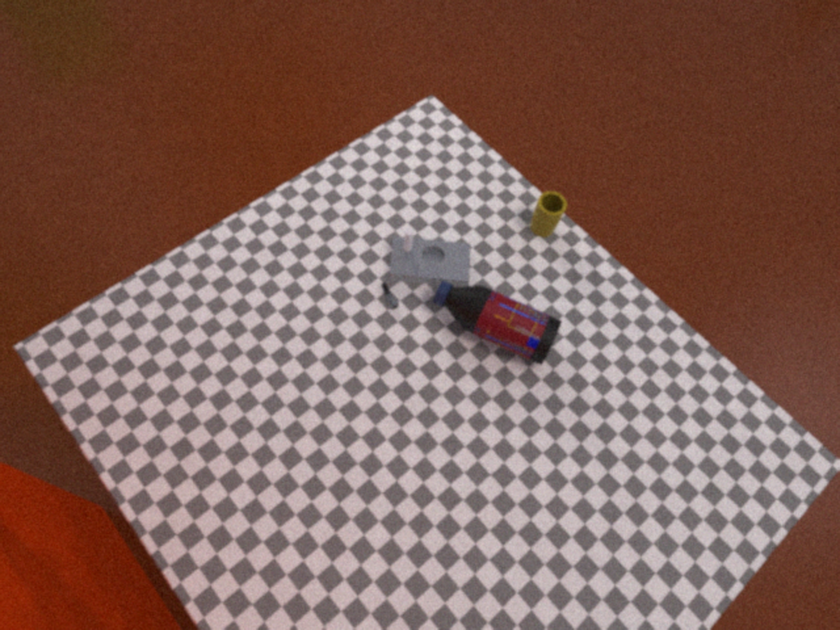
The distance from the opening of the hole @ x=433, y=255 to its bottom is 8 mm.
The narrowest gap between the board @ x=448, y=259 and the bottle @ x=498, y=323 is 15 mm.
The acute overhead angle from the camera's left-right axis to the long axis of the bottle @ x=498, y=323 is 26°.
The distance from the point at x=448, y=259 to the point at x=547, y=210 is 155 mm.
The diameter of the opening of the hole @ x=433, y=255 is 28 mm.
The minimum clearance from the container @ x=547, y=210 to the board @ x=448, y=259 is 90 mm.
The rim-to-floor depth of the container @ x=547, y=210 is 52 mm.
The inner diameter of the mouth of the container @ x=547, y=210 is 29 mm.
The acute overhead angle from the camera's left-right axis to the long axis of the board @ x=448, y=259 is 4°.
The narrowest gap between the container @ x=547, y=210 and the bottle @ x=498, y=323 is 123 mm.
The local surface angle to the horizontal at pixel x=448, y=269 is 1°.
